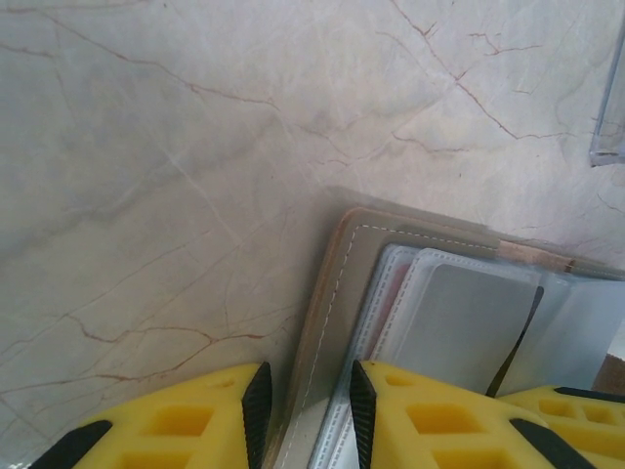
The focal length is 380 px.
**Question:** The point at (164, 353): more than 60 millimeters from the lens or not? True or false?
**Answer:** True

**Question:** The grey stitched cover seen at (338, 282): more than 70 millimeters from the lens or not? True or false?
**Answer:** True

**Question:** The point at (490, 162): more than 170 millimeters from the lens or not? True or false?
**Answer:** False

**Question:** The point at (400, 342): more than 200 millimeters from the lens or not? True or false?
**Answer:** False

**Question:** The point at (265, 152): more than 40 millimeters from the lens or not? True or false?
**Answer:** True

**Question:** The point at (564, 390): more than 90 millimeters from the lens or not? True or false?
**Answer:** True

